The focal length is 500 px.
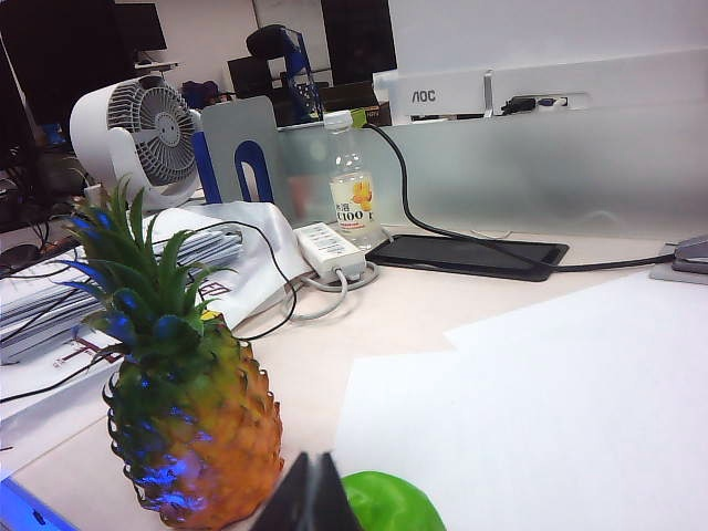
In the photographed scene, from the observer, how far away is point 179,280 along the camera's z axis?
0.290m

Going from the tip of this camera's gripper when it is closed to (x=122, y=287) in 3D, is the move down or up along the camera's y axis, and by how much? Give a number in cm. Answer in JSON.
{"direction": "up", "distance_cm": 2.5}

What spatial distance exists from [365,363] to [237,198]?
1.554ft

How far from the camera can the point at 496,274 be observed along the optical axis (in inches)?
23.96

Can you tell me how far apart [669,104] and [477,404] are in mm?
417

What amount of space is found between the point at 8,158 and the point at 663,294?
54.48 inches

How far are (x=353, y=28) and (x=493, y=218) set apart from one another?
12.338 feet

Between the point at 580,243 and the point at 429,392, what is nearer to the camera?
the point at 429,392

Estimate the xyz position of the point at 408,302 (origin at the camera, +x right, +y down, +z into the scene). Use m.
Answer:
(0.056, 0.045, 0.583)

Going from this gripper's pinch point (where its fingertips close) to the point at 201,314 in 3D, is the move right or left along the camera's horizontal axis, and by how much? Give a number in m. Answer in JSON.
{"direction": "left", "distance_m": 0.086}

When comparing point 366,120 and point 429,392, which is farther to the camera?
point 366,120

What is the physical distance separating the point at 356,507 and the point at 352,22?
14.084 ft

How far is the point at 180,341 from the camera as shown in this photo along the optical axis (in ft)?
0.955

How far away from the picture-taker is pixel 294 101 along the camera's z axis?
99.4cm

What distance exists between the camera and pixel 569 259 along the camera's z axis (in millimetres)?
619

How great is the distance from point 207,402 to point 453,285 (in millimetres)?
374

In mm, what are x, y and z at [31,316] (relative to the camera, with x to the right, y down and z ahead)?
(-369, 60, 567)

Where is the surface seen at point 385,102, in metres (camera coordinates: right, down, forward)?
(0.056, -0.360, 1.121)

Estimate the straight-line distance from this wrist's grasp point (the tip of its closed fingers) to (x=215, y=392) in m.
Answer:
0.216

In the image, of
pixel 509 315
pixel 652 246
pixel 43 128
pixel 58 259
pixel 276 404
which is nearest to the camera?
pixel 276 404

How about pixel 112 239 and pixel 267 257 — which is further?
pixel 267 257

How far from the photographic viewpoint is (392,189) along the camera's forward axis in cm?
82.1

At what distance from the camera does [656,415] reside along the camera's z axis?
14.07 inches

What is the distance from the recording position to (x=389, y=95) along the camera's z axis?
106.1cm

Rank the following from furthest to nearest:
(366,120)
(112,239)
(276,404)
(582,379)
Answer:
(366,120)
(582,379)
(276,404)
(112,239)

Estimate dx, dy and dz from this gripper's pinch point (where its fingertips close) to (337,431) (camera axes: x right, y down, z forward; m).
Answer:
(-0.009, 0.096, 0.302)

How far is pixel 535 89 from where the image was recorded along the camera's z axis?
78.2cm
